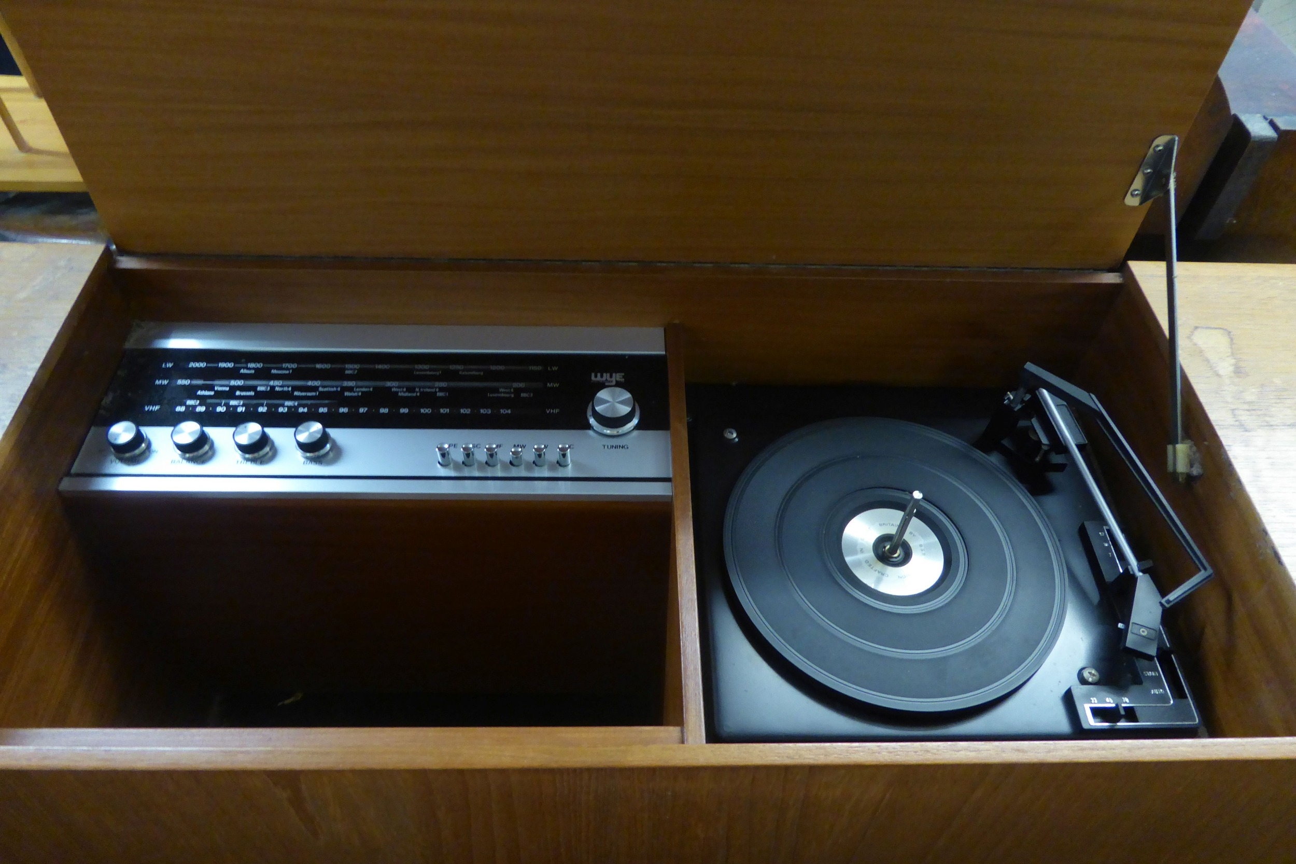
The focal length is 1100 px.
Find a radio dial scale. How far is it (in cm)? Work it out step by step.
Position in the image: (384, 412)
Edge pixels: (99, 417), (664, 412)
Size in the image = √((664 - 99)² + (417 - 412)²) = 565 px
Physical size ≈ 44.4 cm
Distance from the camera = focal length × physical size / size in the image = 1100 × 44.4 / 565 = 86.4 cm
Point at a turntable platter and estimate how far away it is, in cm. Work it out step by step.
Position in the image: (885, 586)
Edge pixels: (735, 490), (1056, 638)
Size in the image = √((1056 - 735)² + (638 - 490)²) = 353 px
Physical size ≈ 26.1 cm
Distance from the camera = focal length × physical size / size in the image = 1100 × 26.1 / 353 = 81.3 cm
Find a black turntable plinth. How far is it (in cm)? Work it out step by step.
Position in the image: (906, 576)
Edge pixels: (692, 475), (1194, 709)
Size in the image = √((1194 - 692)² + (709 - 475)²) = 554 px
Physical size ≈ 40.4 cm
Distance from the camera = focal length × physical size / size in the image = 1100 × 40.4 / 554 = 80.2 cm
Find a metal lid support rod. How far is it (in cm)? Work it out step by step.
Position in the image: (1141, 195)
Edge pixels: (1156, 138), (1185, 477)
Size in the image = √((1185 - 1156)² + (477 - 138)²) = 340 px
Physical size ≈ 25.3 cm
Distance from the camera = focal length × physical size / size in the image = 1100 × 25.3 / 340 = 81.9 cm
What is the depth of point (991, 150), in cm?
81.1
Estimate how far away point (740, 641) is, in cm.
78.2
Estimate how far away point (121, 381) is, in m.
0.87
